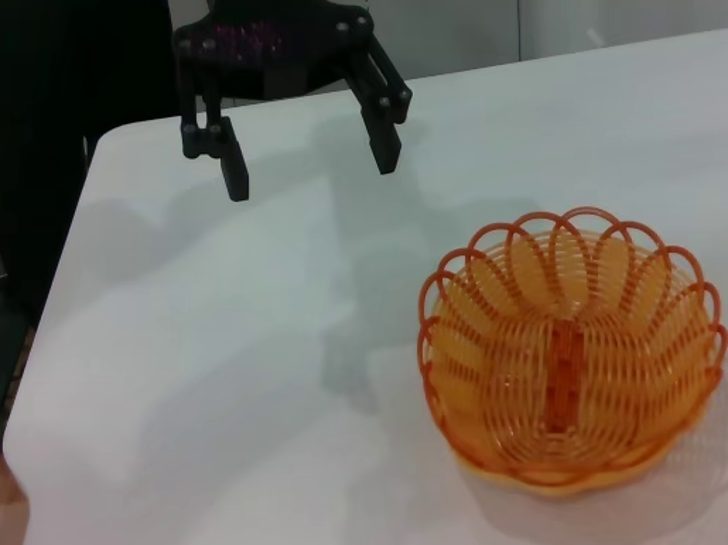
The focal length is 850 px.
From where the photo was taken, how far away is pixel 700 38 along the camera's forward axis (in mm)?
804

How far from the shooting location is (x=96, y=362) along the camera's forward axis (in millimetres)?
508

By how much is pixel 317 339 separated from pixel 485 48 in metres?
1.846

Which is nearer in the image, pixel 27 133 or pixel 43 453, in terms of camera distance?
pixel 43 453

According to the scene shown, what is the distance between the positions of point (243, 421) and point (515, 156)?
31.8 centimetres

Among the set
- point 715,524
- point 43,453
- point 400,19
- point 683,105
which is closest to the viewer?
point 715,524

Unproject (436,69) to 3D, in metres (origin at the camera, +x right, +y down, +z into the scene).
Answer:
(0.188, -0.530, 2.222)

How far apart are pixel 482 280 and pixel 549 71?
36.9cm

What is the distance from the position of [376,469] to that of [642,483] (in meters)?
0.124

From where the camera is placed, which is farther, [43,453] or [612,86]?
[612,86]

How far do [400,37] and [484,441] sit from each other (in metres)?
1.872

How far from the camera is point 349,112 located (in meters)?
0.751

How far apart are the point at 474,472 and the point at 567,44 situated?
1.514 meters

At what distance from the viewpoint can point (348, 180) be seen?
2.138ft

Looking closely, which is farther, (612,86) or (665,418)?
(612,86)

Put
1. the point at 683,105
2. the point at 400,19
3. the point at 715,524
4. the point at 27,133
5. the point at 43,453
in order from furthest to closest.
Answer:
1. the point at 400,19
2. the point at 27,133
3. the point at 683,105
4. the point at 43,453
5. the point at 715,524

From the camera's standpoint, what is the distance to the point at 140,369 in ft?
1.632

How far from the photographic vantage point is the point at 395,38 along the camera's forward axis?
7.063 ft

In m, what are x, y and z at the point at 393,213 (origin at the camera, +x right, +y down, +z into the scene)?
(0.021, -0.042, 0.607)

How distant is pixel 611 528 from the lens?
1.229 feet

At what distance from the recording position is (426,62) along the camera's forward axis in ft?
7.241

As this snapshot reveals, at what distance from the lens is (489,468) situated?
1.188 ft

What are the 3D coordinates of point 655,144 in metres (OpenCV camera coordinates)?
(0.223, -0.098, 0.647)
